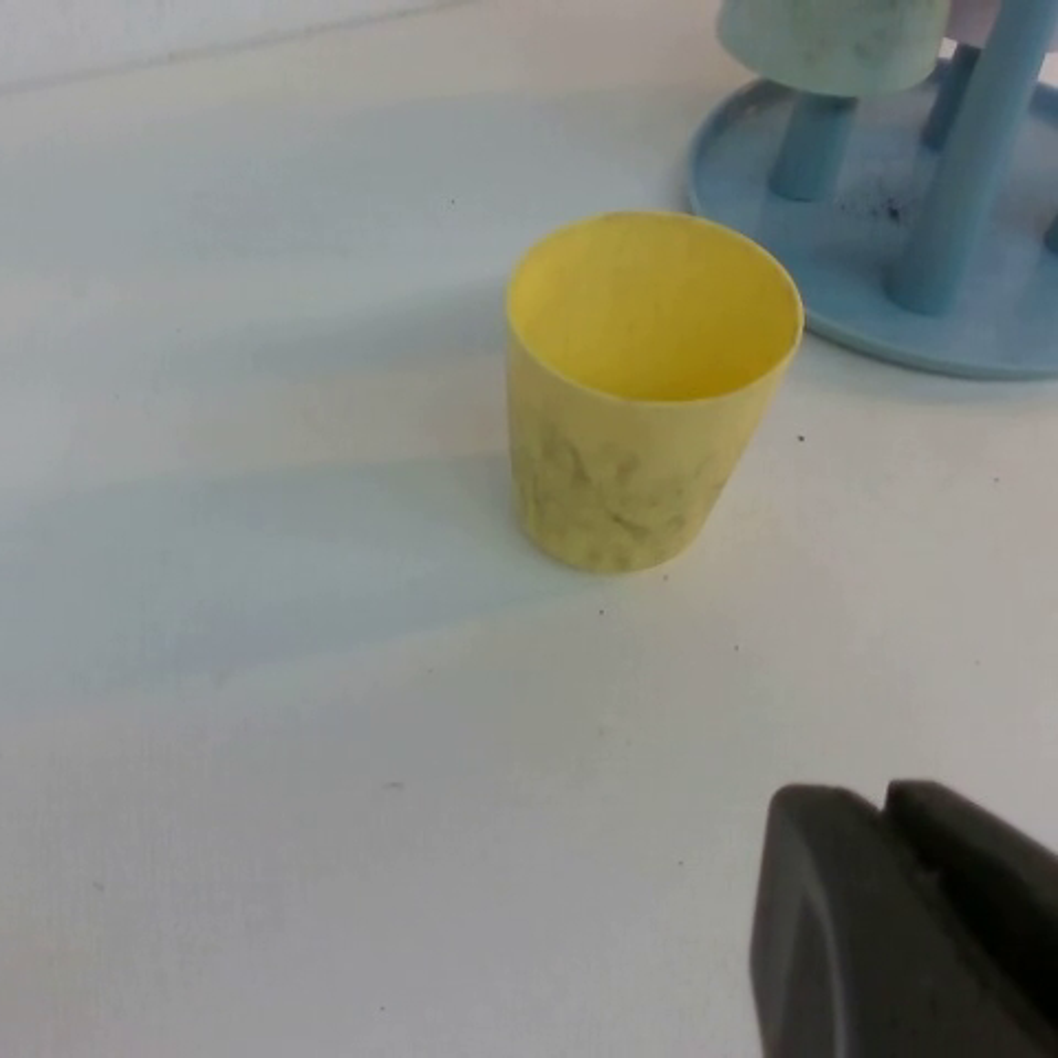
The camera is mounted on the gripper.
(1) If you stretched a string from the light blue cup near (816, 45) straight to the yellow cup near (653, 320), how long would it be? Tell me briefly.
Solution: 14 cm or so.
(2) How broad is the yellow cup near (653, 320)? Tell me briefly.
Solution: Maybe 7 cm.
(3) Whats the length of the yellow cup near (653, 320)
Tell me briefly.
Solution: It's about 11 cm long.
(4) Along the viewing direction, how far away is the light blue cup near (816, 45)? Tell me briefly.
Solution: The depth is 46 cm.
